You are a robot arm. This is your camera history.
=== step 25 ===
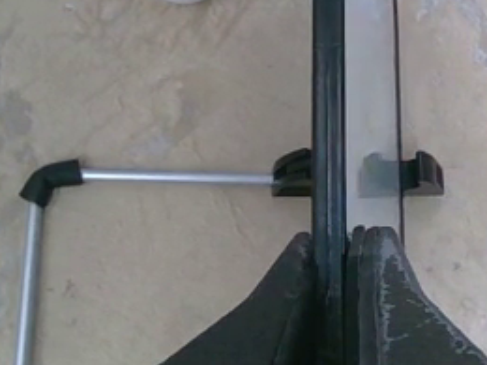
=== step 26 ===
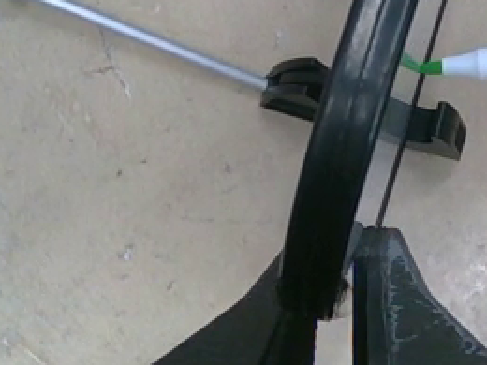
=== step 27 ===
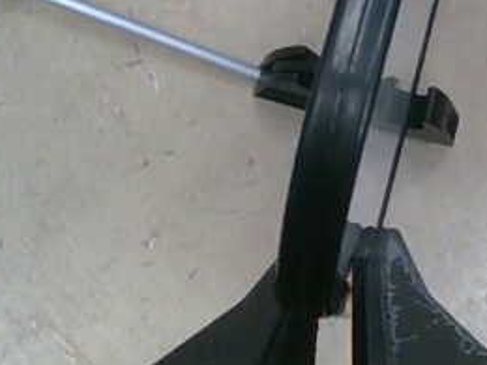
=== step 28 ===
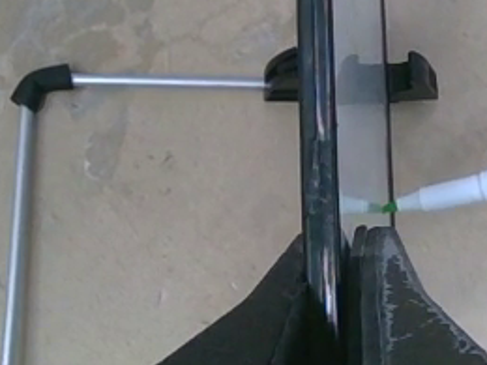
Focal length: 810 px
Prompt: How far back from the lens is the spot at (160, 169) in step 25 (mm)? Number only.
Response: 349

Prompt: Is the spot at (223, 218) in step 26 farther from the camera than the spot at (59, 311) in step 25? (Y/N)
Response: N.

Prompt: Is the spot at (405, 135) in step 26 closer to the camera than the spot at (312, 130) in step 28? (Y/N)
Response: N.

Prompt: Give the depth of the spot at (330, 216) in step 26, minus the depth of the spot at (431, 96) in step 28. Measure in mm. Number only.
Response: -235

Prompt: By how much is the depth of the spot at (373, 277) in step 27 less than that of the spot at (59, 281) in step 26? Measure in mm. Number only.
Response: 162

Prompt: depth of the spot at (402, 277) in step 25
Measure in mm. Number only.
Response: 115

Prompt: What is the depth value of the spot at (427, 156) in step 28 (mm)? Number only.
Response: 347

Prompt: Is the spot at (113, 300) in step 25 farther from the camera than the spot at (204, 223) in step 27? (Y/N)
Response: Y.

